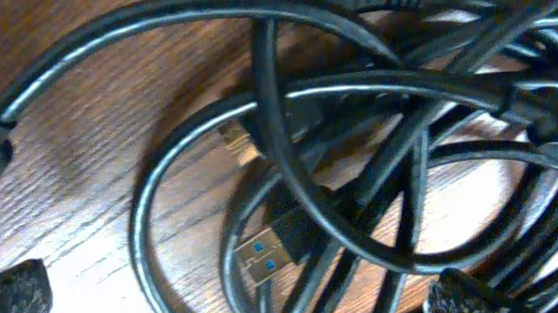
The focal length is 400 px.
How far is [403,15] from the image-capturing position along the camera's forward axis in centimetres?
10.7

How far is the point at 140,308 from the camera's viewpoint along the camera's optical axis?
0.423ft

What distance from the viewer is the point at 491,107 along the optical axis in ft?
0.300

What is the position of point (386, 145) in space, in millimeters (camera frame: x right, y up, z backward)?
(25, 3, -98)

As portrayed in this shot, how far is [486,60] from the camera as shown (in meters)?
0.094

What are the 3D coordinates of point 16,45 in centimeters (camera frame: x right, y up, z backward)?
(-6.1, 2.6, -8.8)

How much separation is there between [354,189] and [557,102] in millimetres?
54

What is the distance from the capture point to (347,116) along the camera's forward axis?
0.340 feet

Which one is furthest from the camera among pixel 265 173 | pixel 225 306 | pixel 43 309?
pixel 225 306

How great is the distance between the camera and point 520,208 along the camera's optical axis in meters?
0.139

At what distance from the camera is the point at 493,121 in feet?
0.422

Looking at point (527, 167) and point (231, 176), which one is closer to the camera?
point (231, 176)

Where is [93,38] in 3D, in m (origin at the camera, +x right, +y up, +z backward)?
(-0.037, 0.024, -0.077)

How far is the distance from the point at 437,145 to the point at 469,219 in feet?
0.156

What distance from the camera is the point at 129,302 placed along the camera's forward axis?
12.7 centimetres

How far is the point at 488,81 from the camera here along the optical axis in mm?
92

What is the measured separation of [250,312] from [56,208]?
0.071 meters

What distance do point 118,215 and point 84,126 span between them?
0.028m

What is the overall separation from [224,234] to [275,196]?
0.021m

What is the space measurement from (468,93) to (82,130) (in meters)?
0.093

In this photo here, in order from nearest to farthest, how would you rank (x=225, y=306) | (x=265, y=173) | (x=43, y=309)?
(x=43, y=309), (x=265, y=173), (x=225, y=306)

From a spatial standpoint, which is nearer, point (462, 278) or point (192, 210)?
point (462, 278)

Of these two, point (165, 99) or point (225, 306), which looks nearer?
point (165, 99)
